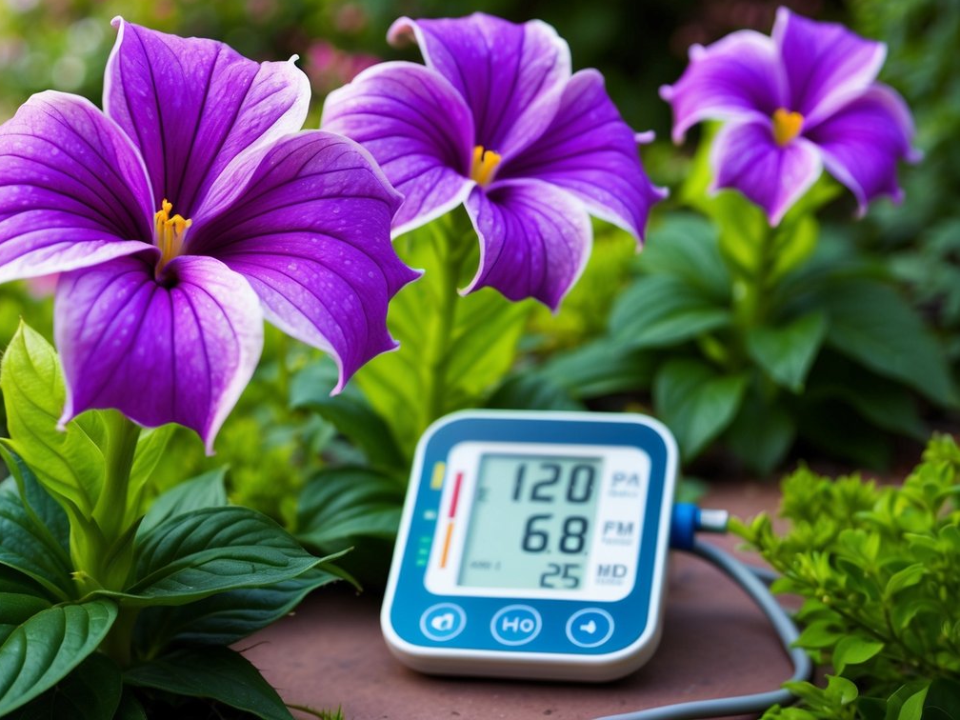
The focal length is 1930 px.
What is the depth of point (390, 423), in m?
0.982
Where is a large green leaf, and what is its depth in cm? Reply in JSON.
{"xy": [214, 556], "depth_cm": 76.9}
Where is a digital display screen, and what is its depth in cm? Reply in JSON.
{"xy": [531, 523], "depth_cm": 88.3}
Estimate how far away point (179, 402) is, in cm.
68.0
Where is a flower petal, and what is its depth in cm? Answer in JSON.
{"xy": [314, 244], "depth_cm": 73.4}
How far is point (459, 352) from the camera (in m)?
0.964
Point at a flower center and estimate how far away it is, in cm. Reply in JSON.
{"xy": [169, 234], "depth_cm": 73.4}
